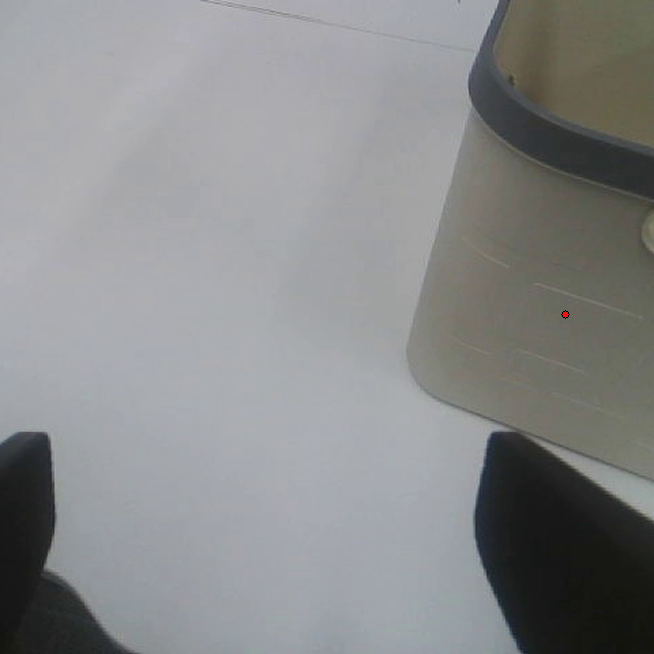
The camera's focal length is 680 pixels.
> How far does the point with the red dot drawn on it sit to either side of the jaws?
right: 14.3 cm
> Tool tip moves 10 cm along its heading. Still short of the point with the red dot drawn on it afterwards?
yes
